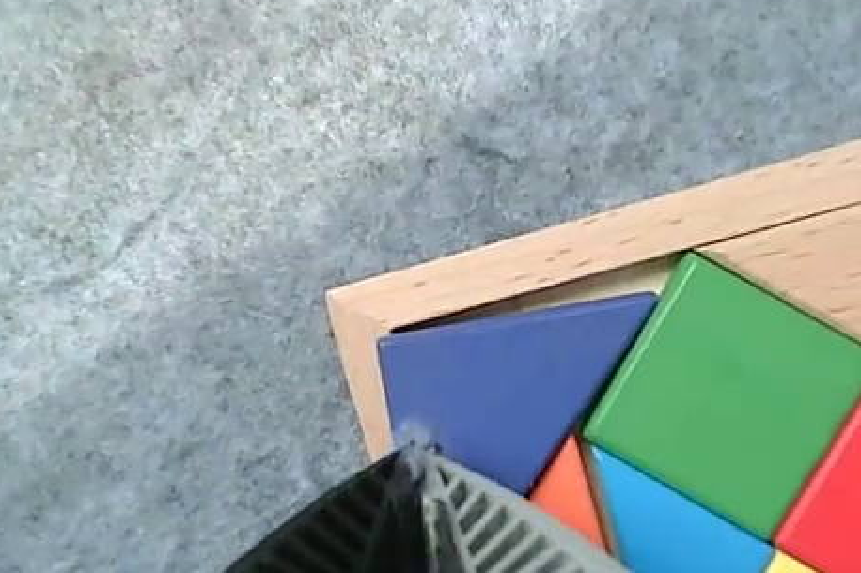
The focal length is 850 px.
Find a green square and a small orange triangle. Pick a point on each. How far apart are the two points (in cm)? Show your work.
Green square: at (735, 389), depth ≈ 13.6 cm
Small orange triangle: at (564, 489), depth ≈ 14.2 cm
Gap across the image ≈ 3.2 cm
Depth gap = 14.2 - 13.6 = 0.6 cm
Distance = √(gap across the image² + depth gap²) = √(3.2² + 0.6²) = 3.3 cm
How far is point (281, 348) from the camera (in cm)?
15.6
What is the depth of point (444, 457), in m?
0.141
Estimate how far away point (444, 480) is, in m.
0.126
